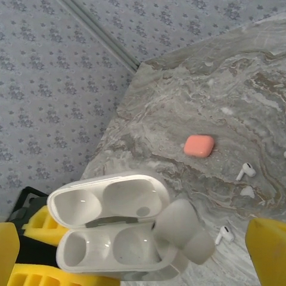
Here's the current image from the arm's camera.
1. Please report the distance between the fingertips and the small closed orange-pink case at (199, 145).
378 millimetres
